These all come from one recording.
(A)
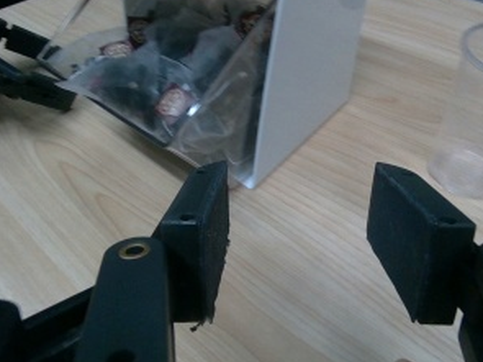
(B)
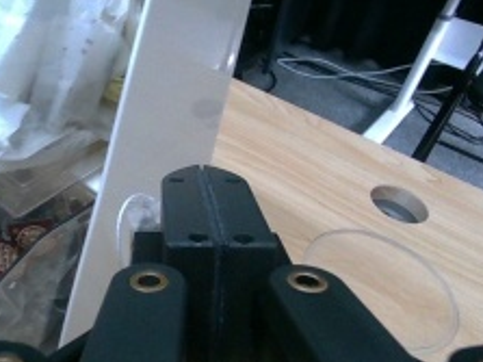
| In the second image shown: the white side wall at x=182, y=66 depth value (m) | 0.19 |
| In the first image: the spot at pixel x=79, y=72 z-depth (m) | 0.22 |
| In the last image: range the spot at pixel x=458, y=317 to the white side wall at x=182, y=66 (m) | 0.27 |
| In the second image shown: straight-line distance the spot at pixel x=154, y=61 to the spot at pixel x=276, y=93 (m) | 1.77 |
